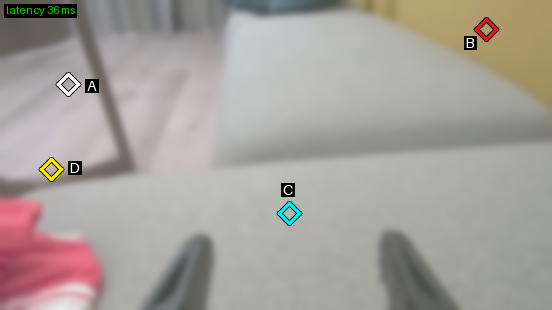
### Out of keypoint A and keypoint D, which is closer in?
Keypoint D.

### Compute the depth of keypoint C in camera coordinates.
About 357 millimeters.

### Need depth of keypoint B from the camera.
About 966 millimeters.

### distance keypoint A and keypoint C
About 2278 millimeters.

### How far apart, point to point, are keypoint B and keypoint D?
About 1298 millimeters.

